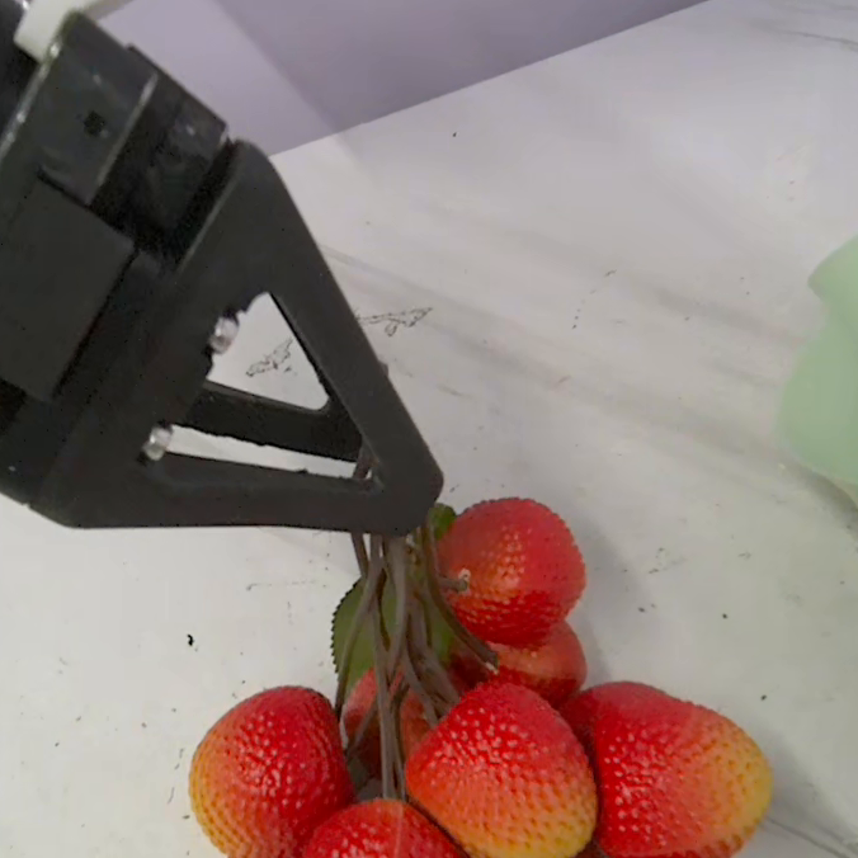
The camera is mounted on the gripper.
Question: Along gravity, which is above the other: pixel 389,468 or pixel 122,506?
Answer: pixel 122,506

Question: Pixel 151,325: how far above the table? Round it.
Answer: 16 cm

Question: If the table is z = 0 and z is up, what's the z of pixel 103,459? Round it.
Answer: 15 cm

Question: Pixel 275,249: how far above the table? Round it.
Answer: 17 cm

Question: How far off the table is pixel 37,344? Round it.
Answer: 17 cm

